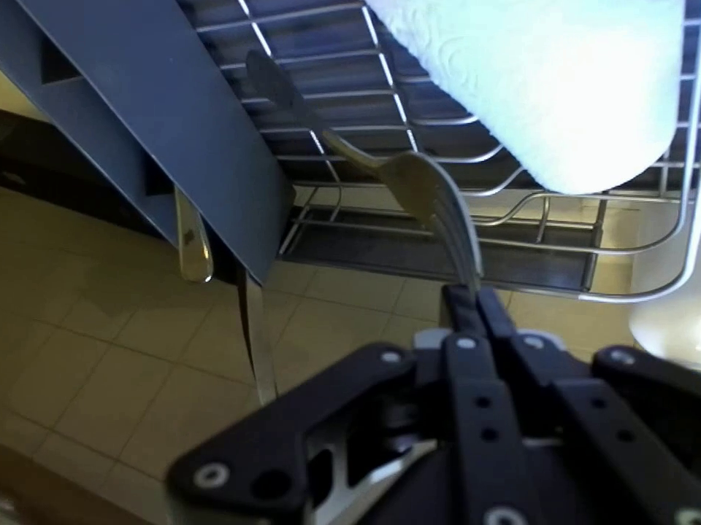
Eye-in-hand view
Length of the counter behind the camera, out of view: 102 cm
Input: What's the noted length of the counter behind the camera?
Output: The counter behind the camera is noted as 102 cm long.
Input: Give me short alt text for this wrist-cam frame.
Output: Robot gripper holding a fork by a dish rack
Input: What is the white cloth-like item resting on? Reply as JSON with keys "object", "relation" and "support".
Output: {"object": "white cloth-like item", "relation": "on", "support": "wire rack"}
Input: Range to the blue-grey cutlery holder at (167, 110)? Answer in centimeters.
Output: It's 34.9cm away.
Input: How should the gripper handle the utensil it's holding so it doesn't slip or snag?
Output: Keep a firm grip on the tines and move it slowly clear of the wire rack.
